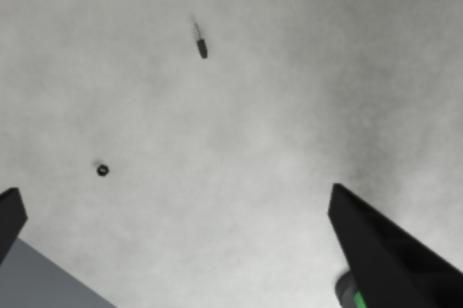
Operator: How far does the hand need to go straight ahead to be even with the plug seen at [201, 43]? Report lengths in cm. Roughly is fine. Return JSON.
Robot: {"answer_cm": 26}
